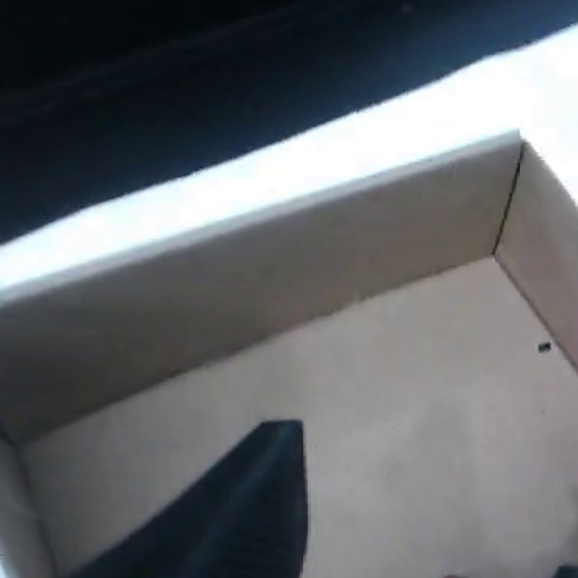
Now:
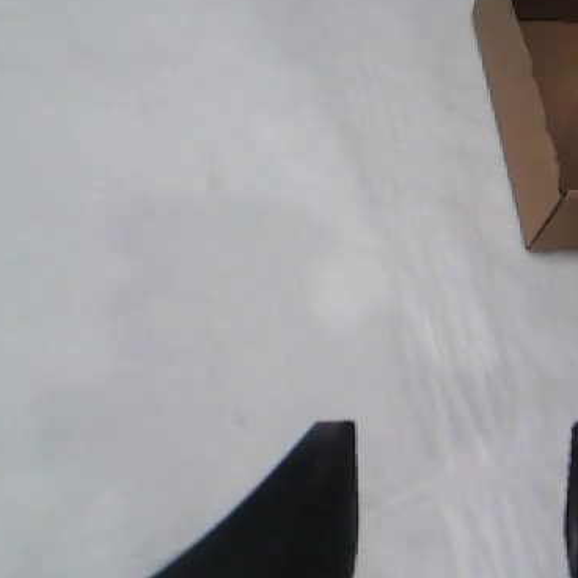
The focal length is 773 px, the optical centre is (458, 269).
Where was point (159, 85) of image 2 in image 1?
out of view
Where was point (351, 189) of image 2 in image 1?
out of view
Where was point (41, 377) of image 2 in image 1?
out of view
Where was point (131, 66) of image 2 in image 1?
out of view
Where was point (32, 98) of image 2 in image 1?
out of view
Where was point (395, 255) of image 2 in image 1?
out of view
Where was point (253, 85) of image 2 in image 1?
out of view
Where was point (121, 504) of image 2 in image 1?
out of view
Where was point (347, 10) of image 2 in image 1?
out of view
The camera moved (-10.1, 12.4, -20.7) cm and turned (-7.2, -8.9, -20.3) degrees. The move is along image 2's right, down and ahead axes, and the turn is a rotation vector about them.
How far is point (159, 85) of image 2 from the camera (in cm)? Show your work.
Same point in image 1: out of view, so can't triangulate
Depth ~ 36.0 cm
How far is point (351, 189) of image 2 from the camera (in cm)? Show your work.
Same point in image 1: out of view, so can't triangulate
Depth ~ 36.1 cm
